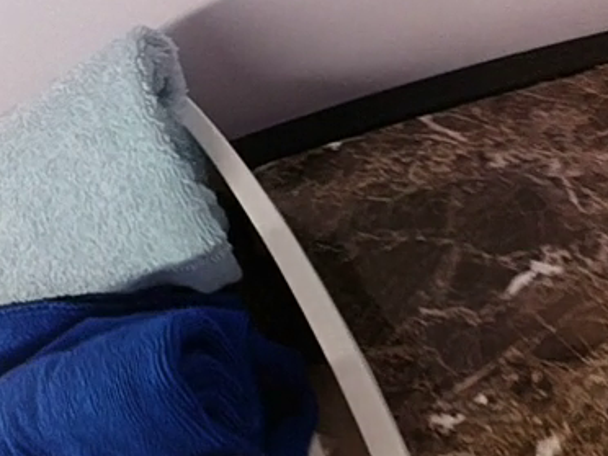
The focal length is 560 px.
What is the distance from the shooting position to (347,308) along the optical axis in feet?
0.79

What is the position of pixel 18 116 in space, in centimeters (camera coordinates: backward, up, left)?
(-17.6, 3.8, 9.9)

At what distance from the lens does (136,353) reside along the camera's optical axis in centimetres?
13.2

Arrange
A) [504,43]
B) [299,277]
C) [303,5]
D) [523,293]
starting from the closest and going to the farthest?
[299,277] < [523,293] < [303,5] < [504,43]

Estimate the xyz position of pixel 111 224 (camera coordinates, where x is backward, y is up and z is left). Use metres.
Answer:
(-0.172, 0.001, 0.061)

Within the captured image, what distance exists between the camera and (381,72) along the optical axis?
280mm

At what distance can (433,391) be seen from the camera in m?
0.21

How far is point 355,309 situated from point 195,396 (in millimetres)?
117

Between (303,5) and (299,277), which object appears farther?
(303,5)

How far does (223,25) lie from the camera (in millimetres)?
243

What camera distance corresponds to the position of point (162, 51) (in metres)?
0.18

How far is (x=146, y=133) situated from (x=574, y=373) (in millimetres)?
175

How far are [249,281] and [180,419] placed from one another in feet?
0.25

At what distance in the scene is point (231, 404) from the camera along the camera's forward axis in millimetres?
139

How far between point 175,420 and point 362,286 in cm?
12.9

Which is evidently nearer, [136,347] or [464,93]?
[136,347]

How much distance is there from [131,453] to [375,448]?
0.06 metres

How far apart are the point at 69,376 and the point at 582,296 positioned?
0.610 ft

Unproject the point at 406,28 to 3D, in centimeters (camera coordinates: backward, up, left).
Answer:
(-25.6, 9.6, -4.8)

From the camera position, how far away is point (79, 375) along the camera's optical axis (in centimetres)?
13.7

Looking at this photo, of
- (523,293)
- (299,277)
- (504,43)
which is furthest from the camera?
(504,43)

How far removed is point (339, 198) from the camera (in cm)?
26.4
